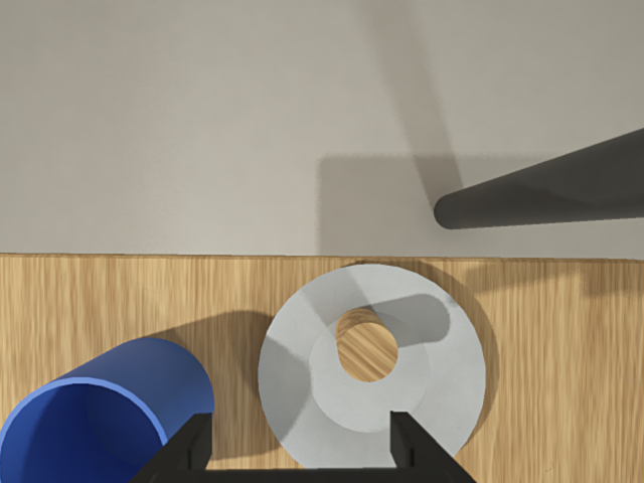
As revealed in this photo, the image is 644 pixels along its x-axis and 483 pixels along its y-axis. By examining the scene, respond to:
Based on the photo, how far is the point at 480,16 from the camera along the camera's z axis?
103.3 cm

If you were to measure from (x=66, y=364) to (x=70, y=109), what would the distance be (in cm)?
98.3

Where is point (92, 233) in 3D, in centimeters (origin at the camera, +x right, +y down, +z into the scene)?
(-59.4, -1.9, 102.7)

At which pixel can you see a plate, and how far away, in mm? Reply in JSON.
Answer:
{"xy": [349, 408], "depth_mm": 273}

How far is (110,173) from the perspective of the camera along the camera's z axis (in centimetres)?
102.6

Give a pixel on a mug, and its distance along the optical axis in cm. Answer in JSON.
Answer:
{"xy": [101, 417], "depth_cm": 27.1}

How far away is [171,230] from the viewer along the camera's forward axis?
1.029m

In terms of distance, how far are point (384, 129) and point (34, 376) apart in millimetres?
919

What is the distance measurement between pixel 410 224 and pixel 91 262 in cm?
85.2

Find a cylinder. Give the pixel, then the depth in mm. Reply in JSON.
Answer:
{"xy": [365, 345], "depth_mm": 223}

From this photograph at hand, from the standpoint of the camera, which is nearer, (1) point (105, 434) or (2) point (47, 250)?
(1) point (105, 434)

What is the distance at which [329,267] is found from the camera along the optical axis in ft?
0.905

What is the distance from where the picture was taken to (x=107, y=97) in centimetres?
102.5

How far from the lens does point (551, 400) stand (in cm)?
27.8

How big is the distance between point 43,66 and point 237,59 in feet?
1.654

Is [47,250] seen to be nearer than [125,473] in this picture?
No

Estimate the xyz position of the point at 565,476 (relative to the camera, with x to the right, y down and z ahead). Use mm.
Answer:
(162, 157, 279)

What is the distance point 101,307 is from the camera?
27.4cm

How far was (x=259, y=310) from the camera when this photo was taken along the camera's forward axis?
27.6cm
